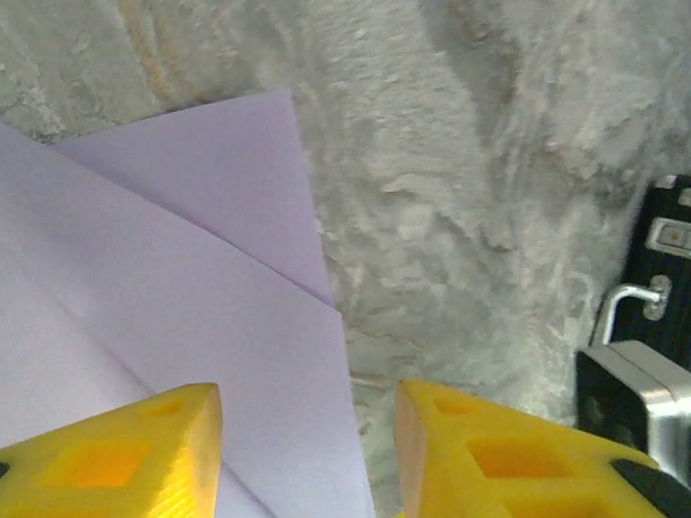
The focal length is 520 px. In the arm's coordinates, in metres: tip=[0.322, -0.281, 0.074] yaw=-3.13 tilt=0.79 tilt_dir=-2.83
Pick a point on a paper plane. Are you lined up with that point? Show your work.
Paper plane: at (132, 293)
Spot straight below the gripper: (147, 312)
Error right in the image ≈ -0.004 m
Error up in the image ≈ 0.006 m
Image right, in the arm's axes = (cos(yaw), sin(yaw)) = (cos(-3.13), sin(-3.13)) = (-1.000, -0.012)
Image up, in the arm's axes = (-sin(yaw), cos(yaw)) = (0.012, -1.000)
Move = error right · image right + error up · image up = -0.004 · (-1.000, -0.012) + 0.006 · (0.012, -1.000) = (0.004, -0.006) m
Goal = tip + move = (0.322, -0.281) + (0.004, -0.006) = (0.326, -0.287) m
Length of the move = √(0.004² + (-0.006)²) = 0.007 m
Lined up (within 0.02 m)? 0.007 < 0.02, so yes
